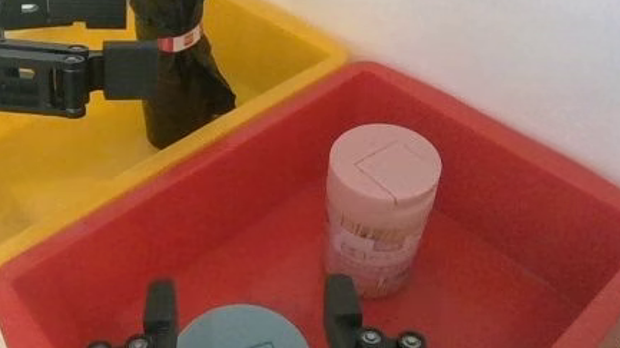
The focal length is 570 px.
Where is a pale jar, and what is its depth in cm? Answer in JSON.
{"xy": [383, 209], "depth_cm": 24.0}
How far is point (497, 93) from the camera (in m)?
0.290
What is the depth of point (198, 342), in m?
0.198
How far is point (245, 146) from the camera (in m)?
0.288
